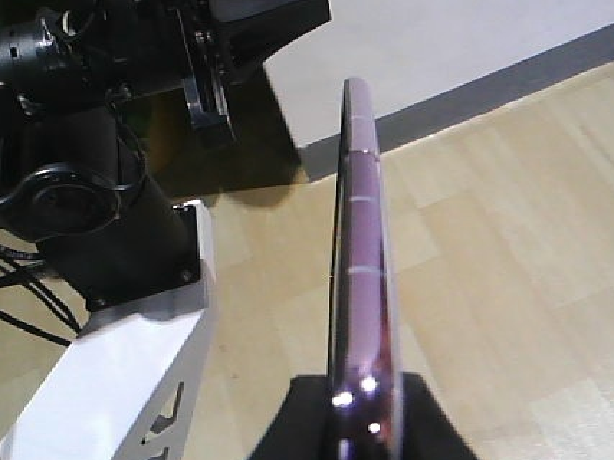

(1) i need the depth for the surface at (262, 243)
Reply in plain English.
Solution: It's 5.2 feet away.
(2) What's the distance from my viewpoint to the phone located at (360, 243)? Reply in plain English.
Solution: Around 0.4 feet.
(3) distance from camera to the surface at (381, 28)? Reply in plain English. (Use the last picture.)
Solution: 4.7 feet, roughly.
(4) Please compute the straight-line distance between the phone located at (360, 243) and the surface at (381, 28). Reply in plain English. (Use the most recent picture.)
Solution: I'd say 4.5 feet.
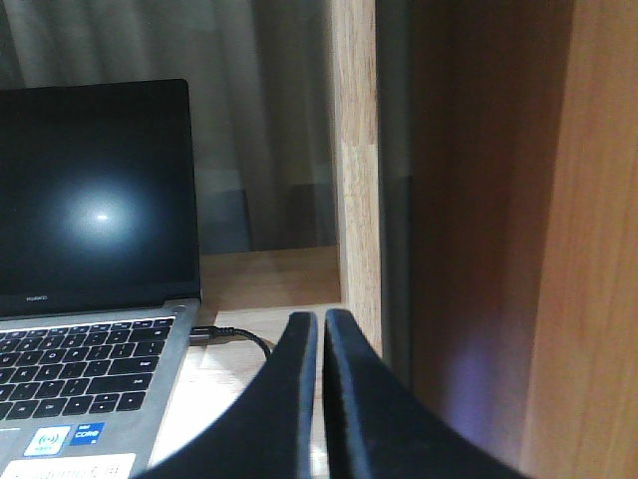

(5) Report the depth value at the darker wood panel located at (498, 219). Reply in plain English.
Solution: That's 1.5 feet.
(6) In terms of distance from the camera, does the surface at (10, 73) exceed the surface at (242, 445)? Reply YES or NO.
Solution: YES
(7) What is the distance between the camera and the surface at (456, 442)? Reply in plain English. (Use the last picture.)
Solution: That's 0.2 feet.
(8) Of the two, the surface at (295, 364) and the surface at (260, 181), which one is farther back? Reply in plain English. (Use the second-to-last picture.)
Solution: The surface at (260, 181) sits farther back.
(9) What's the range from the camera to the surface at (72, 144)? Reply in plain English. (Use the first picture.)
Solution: About 1.4 feet.
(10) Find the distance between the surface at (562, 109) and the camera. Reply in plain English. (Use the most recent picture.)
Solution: Looks like 1.1 feet.
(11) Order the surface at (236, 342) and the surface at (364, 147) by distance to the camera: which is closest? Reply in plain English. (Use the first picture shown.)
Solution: Pretty sure it's the surface at (364, 147).
